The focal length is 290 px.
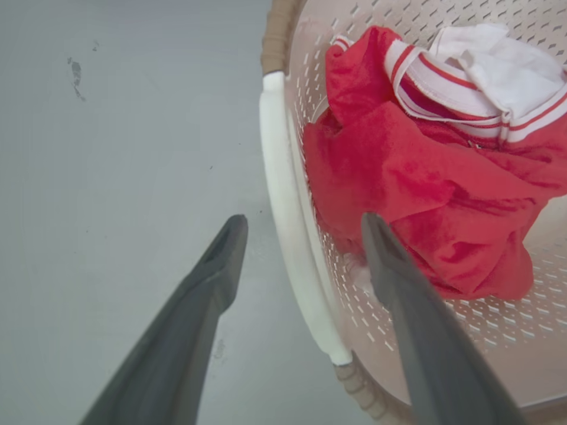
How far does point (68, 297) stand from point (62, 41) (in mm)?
265

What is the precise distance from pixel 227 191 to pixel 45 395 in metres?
0.330

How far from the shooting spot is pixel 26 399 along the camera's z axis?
358 mm

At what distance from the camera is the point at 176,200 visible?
30.2 centimetres

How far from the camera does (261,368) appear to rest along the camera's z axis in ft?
1.030

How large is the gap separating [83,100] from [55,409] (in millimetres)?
355

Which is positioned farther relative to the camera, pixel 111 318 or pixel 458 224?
pixel 111 318

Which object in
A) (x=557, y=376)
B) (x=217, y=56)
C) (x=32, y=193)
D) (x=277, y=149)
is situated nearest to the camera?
(x=277, y=149)

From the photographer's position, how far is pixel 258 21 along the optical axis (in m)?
0.264

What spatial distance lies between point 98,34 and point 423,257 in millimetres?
357

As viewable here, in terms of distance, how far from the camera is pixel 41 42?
0.970 feet

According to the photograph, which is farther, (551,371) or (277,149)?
(551,371)

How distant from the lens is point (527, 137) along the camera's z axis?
174 mm

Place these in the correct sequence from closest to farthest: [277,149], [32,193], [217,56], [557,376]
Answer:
[277,149] → [557,376] → [217,56] → [32,193]

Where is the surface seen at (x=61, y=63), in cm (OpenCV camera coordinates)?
(-22.2, -14.9, 29.6)

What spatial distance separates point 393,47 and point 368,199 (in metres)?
0.096

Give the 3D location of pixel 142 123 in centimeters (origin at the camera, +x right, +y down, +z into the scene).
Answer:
(-13.9, -8.8, 29.4)

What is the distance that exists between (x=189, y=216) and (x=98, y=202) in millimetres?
97

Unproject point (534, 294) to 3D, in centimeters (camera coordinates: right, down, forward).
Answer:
(19.4, 6.4, 20.4)

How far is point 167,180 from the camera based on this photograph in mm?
299

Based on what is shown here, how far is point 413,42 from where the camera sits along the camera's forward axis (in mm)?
196

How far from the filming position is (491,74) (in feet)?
0.570
